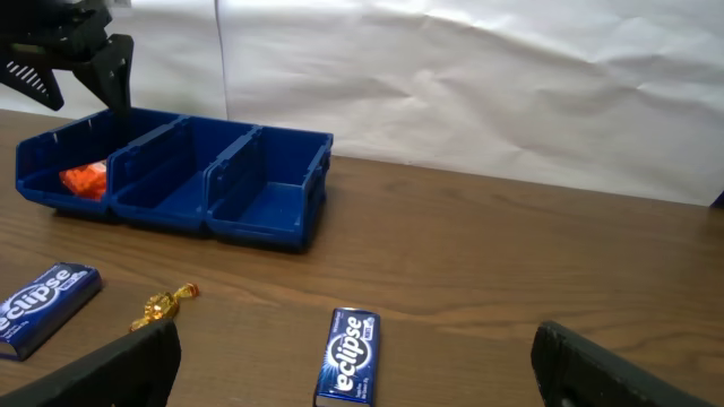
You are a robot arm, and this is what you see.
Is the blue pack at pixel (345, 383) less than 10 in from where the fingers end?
yes

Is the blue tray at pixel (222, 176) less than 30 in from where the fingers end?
yes

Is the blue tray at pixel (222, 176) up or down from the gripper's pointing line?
down

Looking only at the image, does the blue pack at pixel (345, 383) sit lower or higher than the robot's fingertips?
lower

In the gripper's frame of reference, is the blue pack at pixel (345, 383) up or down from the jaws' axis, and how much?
down by 5.6 in

